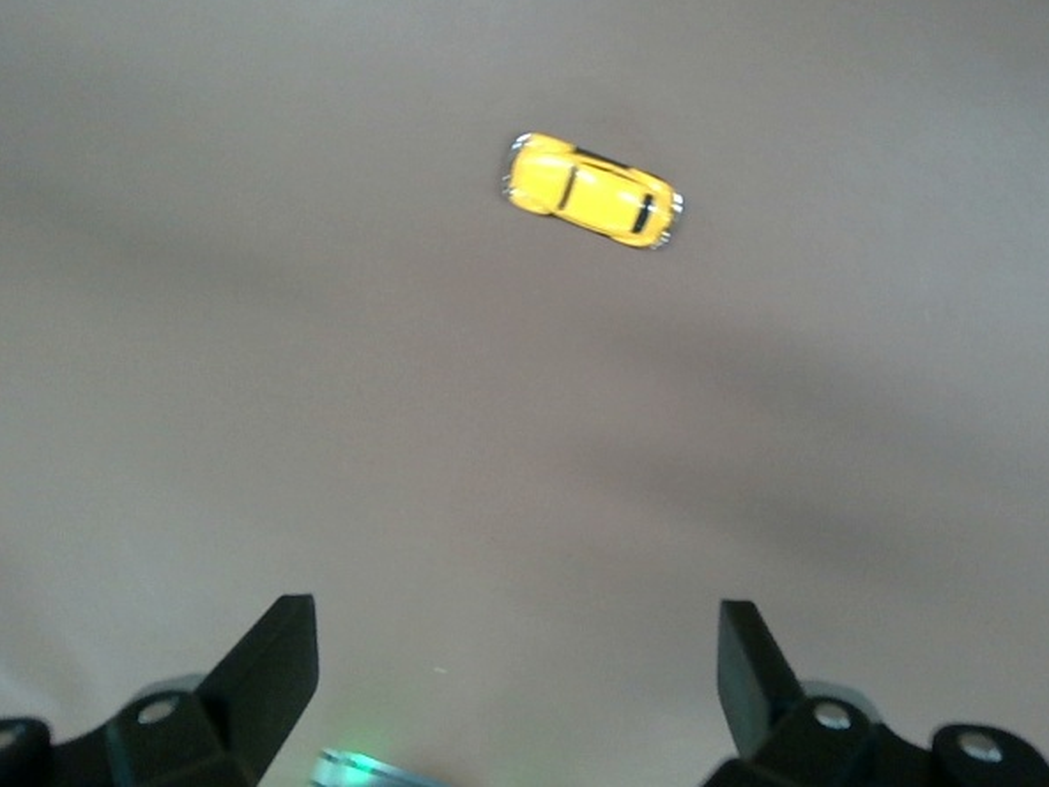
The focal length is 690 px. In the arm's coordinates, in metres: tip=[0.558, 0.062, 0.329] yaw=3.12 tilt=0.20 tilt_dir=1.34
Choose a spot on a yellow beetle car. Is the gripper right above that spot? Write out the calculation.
Yellow beetle car: pixel (554, 177)
Where the gripper would land: (567, 309)
Error right in the picture ≈ -0.006 m
Error up in the picture ≈ 0.089 m
Picture right, in the arm's axes = (cos(yaw), sin(yaw)) = (cos(3.12), sin(3.12)) = (-1.000, 0.022)
Picture up, in the arm's axes = (-sin(yaw), cos(yaw)) = (-0.022, -1.000)
Move = error right · picture right + error up · picture up = -0.006 · (-1.000, 0.022) + 0.089 · (-0.022, -1.000) = (0.004, -0.089) m
Goal = tip + move = (0.558, 0.062) + (0.004, -0.089) = (0.562, -0.027) m
Length of the move = √(0.004² + (-0.089)²) = 0.089 m
Lined up (within 0.02 m)? 0.089 ≥ 0.02, so no
